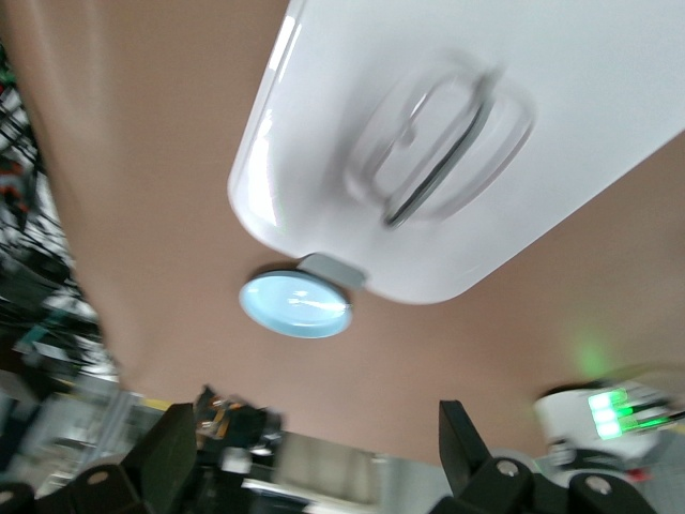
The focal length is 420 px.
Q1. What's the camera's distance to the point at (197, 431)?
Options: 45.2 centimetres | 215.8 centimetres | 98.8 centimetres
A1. 45.2 centimetres

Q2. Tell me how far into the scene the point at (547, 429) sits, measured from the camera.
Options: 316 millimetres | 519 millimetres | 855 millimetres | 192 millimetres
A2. 855 millimetres

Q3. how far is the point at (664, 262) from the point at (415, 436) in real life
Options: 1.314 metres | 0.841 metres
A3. 0.841 metres

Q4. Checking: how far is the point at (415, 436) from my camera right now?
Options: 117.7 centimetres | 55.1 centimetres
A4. 117.7 centimetres

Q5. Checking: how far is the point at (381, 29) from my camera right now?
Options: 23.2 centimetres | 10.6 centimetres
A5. 23.2 centimetres

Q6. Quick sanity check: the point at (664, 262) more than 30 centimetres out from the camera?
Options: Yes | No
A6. Yes

